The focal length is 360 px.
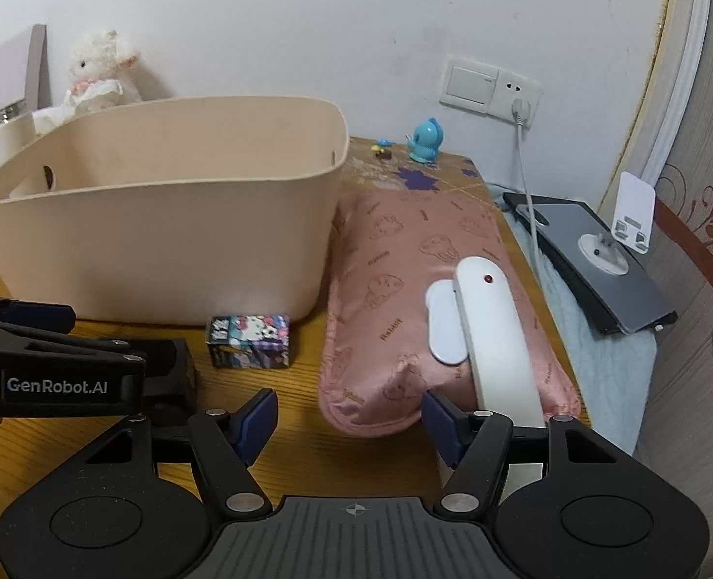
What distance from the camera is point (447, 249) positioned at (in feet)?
0.74

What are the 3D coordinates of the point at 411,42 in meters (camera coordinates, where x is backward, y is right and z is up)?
(-0.483, 0.087, 0.398)

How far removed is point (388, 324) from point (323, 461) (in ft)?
0.28

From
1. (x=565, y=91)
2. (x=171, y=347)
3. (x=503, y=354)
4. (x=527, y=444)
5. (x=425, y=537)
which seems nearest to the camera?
(x=425, y=537)

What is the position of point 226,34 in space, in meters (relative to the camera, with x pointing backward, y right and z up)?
(-0.468, -0.213, 0.427)

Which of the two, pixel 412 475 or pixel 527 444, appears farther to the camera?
pixel 412 475

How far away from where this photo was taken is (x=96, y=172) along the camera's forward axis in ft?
1.04

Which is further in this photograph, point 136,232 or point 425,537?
point 136,232

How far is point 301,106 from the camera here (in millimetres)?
314

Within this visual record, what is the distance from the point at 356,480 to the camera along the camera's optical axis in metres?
0.18

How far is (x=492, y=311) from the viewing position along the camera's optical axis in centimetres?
17.2

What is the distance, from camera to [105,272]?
187 mm

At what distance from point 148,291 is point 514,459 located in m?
0.21

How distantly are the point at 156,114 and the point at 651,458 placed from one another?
0.96 m

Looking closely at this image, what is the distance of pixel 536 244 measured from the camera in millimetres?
479

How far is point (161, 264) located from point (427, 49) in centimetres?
53.0

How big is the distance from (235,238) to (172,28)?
0.56m

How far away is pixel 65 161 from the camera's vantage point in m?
0.28

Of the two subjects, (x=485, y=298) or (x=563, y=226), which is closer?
(x=485, y=298)

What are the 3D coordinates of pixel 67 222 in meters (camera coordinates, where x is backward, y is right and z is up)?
(-0.156, -0.163, 0.041)

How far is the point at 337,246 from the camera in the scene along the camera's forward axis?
10.85 inches

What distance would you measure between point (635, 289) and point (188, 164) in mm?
626

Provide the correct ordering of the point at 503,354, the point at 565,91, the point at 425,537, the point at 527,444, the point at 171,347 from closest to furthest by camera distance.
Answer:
the point at 425,537, the point at 527,444, the point at 503,354, the point at 171,347, the point at 565,91
